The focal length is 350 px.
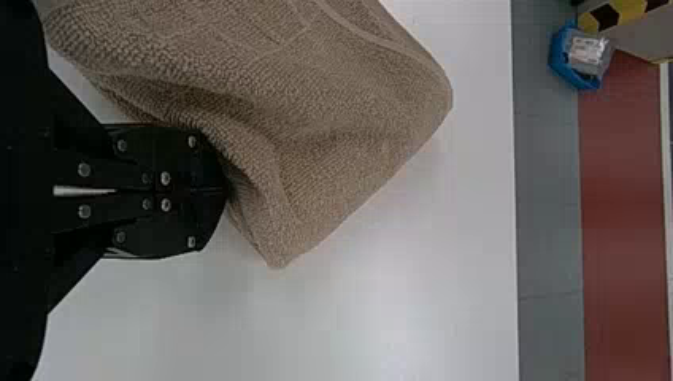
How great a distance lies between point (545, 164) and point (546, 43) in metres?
0.603

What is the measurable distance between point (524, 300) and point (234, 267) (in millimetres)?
1659

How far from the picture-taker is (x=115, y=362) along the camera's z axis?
19.1 centimetres

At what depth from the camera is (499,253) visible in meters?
0.323

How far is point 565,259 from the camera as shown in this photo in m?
1.682

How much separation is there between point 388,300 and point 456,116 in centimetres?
17.1

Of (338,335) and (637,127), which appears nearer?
(338,335)

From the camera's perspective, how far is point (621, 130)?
1.952 m

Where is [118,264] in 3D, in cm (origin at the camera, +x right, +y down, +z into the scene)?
(-12.6, 4.3, 19.3)

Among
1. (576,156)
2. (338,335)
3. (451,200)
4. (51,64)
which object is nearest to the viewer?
(51,64)

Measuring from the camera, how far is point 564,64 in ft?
5.369

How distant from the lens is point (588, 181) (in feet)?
5.885

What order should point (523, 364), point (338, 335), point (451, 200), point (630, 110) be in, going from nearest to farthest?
point (338, 335), point (451, 200), point (523, 364), point (630, 110)

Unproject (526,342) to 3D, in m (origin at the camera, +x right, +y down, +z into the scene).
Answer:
(0.825, 0.684, 1.527)

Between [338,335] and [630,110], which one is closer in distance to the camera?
[338,335]

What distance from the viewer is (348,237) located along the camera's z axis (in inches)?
10.11

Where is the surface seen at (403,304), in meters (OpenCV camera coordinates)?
(0.050, 0.092, 0.274)

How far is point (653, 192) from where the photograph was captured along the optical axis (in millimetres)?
2070

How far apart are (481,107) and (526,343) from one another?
1.587 m

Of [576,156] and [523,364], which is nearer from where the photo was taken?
[523,364]

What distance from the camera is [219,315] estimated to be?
0.216 m

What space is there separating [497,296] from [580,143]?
1.851 meters

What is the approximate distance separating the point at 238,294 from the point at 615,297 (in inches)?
90.93
